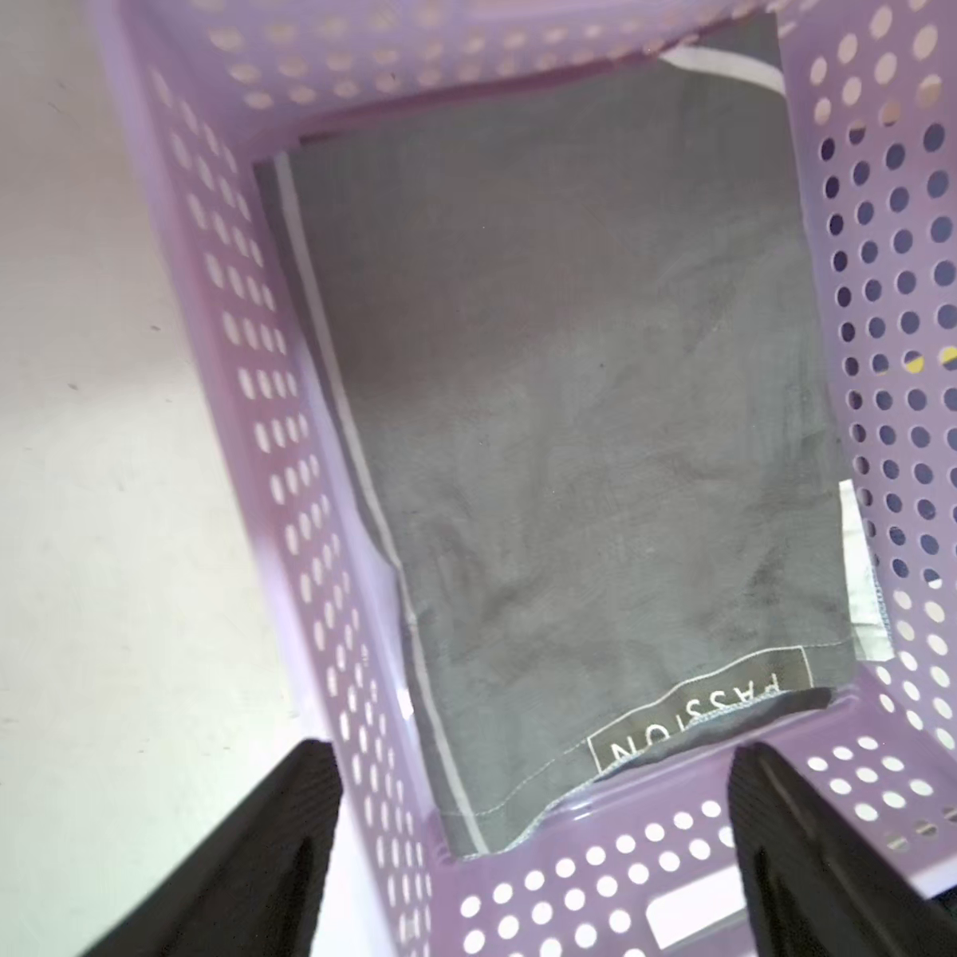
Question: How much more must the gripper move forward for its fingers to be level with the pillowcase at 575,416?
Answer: Around 0.13 m forward.

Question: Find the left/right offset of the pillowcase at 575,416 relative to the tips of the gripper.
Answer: Should be 0.02 m right.

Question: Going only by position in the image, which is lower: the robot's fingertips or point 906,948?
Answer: In the image, point 906,948 appears lower than the robot's fingertips.

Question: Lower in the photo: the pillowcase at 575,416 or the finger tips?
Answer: In the photo, the finger tips appear lower than the pillowcase at 575,416.

